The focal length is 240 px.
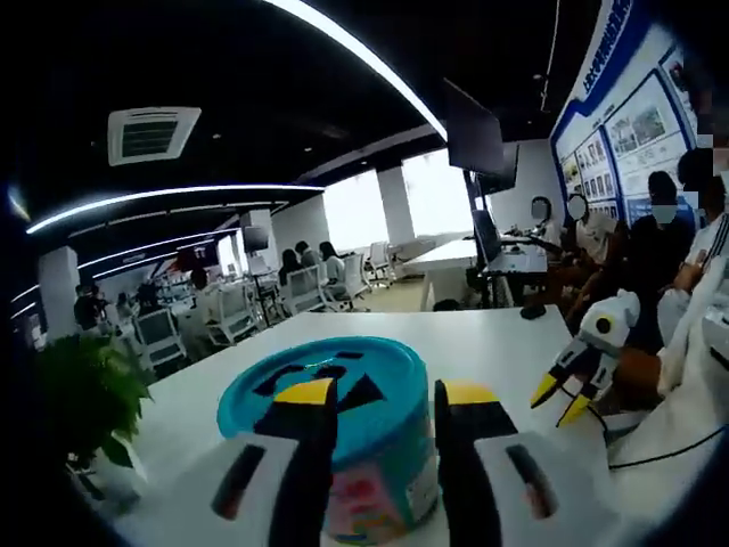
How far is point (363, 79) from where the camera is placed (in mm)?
2026

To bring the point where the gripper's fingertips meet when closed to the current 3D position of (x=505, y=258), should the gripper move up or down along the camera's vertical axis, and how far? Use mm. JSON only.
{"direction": "up", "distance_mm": 142}

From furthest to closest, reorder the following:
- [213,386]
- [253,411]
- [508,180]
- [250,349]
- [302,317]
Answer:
[508,180] → [302,317] → [250,349] → [213,386] → [253,411]

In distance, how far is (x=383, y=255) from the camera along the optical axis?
456.5 cm

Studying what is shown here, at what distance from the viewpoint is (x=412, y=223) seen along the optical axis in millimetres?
4864

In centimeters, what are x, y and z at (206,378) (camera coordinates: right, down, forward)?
(-58.1, 34.1, 59.3)

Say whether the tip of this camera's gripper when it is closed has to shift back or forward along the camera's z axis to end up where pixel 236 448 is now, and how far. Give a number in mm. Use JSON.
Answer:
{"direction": "back", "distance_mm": 78}

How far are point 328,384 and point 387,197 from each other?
5198mm

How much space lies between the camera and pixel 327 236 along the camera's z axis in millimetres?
5661

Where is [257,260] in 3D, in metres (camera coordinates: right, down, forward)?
(-1.803, -0.246, 3.213)

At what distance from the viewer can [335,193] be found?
217.51 inches

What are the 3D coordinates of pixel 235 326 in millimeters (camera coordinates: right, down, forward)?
(-1536, 524, 2171)

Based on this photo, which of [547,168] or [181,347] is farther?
[547,168]

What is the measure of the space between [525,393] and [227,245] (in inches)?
248.42

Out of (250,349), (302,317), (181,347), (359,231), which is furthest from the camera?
(359,231)

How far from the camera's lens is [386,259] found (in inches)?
179.38

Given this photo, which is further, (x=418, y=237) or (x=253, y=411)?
(x=418, y=237)

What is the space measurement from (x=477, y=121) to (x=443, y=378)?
0.967 m

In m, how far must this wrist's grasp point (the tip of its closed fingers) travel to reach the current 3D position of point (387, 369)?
0.099

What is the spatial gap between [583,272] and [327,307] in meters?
2.781

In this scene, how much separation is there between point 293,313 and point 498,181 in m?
2.313

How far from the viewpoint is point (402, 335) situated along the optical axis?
2.457 ft

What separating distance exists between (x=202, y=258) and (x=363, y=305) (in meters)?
2.583

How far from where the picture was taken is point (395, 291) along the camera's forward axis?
4385 mm

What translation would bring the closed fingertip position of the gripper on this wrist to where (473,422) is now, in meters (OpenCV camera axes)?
(0.034, -0.001, -0.058)

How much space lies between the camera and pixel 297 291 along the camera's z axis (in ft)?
8.098

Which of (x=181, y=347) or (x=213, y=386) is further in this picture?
(x=181, y=347)
